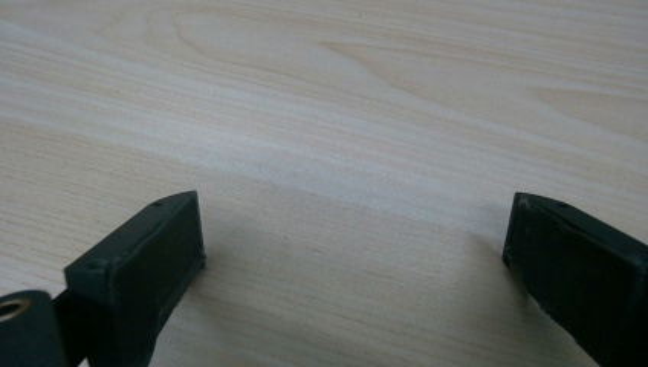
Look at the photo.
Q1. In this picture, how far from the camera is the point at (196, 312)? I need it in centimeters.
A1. 9.2

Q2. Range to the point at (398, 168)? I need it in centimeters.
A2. 11.3

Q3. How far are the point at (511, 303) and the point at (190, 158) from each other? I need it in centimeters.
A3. 11.0

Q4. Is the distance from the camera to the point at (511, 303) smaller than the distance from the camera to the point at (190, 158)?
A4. yes

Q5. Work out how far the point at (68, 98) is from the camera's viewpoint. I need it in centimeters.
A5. 12.8

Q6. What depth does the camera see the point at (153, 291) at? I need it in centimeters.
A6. 6.4

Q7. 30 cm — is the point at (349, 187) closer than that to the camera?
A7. yes

